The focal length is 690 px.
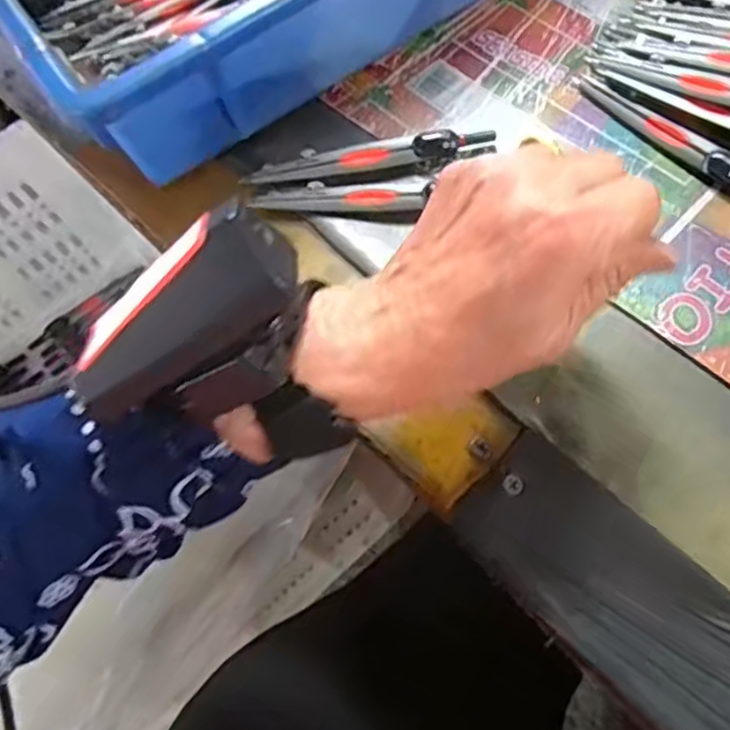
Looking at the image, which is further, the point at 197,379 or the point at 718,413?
the point at 718,413

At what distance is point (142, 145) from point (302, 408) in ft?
0.60

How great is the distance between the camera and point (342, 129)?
0.37 meters

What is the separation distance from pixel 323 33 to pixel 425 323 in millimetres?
209

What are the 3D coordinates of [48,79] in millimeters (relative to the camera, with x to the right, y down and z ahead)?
(-138, -127, 313)

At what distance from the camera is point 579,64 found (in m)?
0.36

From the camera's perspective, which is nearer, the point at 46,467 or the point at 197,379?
the point at 197,379

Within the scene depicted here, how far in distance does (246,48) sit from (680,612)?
0.30 meters

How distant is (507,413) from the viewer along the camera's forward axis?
28.8 cm

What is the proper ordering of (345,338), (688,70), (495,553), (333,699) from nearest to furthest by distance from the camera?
(345,338) → (495,553) → (688,70) → (333,699)

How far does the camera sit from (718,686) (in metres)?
0.23

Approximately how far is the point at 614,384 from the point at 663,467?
39 millimetres

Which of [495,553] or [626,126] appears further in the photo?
[626,126]

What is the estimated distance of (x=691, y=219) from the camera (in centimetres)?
30.9

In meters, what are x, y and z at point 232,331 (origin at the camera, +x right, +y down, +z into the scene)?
(-0.037, -0.011, 0.205)

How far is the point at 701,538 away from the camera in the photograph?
0.828 feet

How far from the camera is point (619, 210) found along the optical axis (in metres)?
0.21

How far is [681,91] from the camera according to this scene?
318 millimetres

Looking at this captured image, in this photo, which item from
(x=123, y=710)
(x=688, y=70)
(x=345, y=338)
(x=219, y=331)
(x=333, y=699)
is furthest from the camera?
(x=123, y=710)

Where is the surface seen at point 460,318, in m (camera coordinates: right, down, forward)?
(0.030, -0.015, 0.215)

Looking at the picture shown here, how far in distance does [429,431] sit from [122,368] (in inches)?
5.09

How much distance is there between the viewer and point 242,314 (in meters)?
0.20

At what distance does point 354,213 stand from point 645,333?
153 mm
